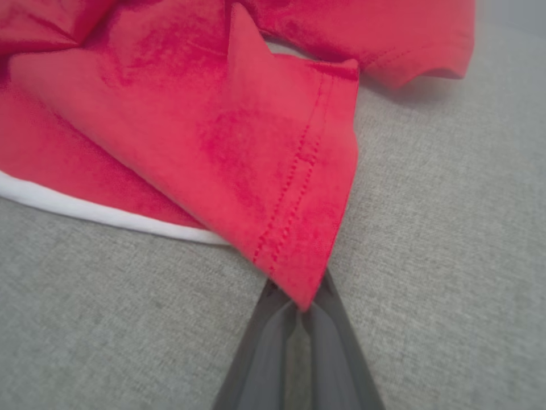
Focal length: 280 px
camera range to the red shorts seen at (250, 143) - 105 millimeters
depth at the point at (470, 216) - 97 millimeters
depth at the point at (6, 28) - 150 millimeters
camera range to the point at (189, 305) - 89 millimeters
the point at (377, 259) to the red shorts seen at (250, 143) dist - 61 millimeters
the point at (437, 64) distance from lens - 121 millimeters
the point at (141, 26) depth - 153 millimeters
the point at (235, 77) distance from lens - 122 millimeters
